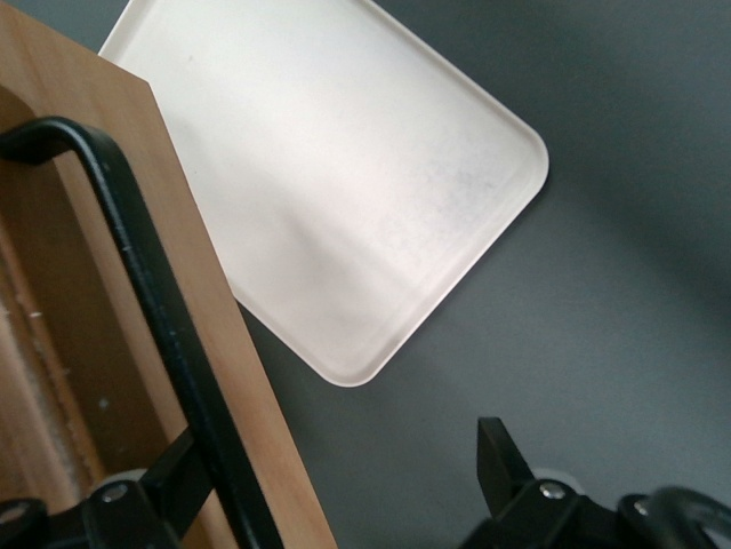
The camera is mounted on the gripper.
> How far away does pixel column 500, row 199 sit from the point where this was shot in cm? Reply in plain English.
The depth of pixel column 500, row 199 is 36.3 cm.
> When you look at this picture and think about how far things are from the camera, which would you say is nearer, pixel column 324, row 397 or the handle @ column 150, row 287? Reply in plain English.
Of pixel column 324, row 397 and the handle @ column 150, row 287, nearest the camera position is the handle @ column 150, row 287.
